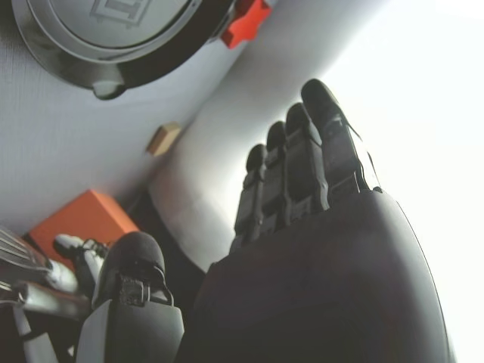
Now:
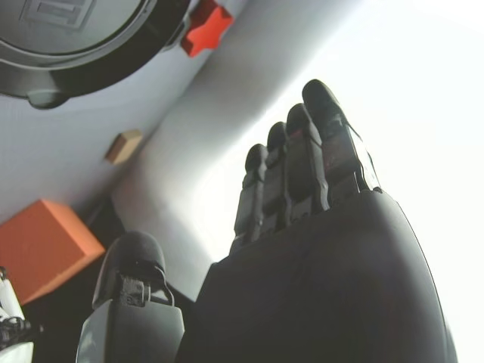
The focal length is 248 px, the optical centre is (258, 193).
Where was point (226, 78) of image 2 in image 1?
[261, 69]
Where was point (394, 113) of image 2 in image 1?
[434, 99]
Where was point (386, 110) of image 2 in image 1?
[425, 96]
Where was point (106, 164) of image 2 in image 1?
[147, 156]
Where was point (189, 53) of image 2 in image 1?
[228, 44]
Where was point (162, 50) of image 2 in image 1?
[207, 42]
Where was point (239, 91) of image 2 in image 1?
[273, 82]
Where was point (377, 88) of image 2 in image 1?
[416, 72]
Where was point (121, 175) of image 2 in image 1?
[158, 167]
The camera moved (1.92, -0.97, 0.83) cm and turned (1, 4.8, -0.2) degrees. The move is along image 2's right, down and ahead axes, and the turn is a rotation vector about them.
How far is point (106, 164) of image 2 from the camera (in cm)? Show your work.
In image 1: (147, 156)
Lens distortion: small
Without the rotation = (147, 156) rotated by (-1, -4.8, 0.2) degrees = (121, 158)
Parallax in x = 121 − 106 = 15 px
Pixels from centre = 121 − 258 = -137 px
Depth = (focal length × move right − pixels from centre × move ahead) / parallax = (248 × 1.92 − (-137) × 0.83) / 15 = (476.16 − (-113.71)) / 15 = 589.87 / 15 = 39.3 cm
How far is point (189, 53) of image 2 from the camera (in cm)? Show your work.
In image 1: (228, 44)
Lens distortion: small
Without the rotation = (228, 44) rotated by (-1, -4.8, 0.2) degrees = (208, 48)
Parallax in x = 208 − 189 = 19 px
Pixels from centre = 208 − 258 = -50 px
Depth = (focal length × move right − pixels from centre × move ahead) / parallax = (248 × 1.92 − (-50) × 0.83) / 19 = (476.16 − (-41.5)) / 19 = 517.66 / 19 = 27.2 cm
